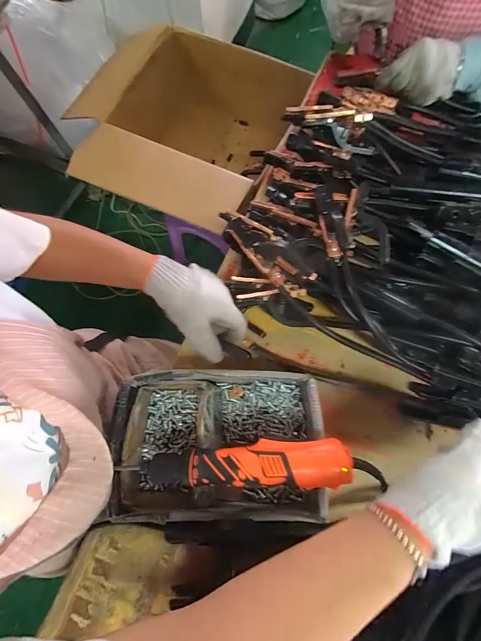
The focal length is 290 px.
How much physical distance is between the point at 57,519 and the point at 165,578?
0.755 ft

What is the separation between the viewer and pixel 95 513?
245 millimetres

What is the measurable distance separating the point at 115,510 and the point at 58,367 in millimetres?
190

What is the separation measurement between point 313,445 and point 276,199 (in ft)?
1.241

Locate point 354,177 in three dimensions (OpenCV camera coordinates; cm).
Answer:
(17.6, -22.1, 45.2)

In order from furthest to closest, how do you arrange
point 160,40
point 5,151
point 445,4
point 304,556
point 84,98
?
point 5,151
point 84,98
point 160,40
point 445,4
point 304,556

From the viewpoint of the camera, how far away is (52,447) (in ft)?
0.820

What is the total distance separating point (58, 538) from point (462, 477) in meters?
0.322

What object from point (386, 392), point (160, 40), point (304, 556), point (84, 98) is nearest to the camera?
point (304, 556)

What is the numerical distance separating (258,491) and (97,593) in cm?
23.6

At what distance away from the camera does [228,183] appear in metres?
0.646

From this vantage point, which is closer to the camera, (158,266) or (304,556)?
(304,556)

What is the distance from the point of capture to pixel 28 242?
1.007ft

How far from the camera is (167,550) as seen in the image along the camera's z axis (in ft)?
1.251

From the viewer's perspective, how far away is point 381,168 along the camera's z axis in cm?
44.5

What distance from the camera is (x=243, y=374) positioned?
0.371m

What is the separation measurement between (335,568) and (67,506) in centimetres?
22.6

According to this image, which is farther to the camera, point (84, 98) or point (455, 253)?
point (84, 98)

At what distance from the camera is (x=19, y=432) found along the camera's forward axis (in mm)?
229

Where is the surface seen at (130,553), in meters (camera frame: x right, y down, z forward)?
(-0.144, 0.306, 0.384)

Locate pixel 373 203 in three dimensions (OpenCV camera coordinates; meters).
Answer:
(0.189, -0.166, 0.414)

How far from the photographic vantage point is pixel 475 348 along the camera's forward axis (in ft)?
1.105

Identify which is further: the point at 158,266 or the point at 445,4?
the point at 445,4
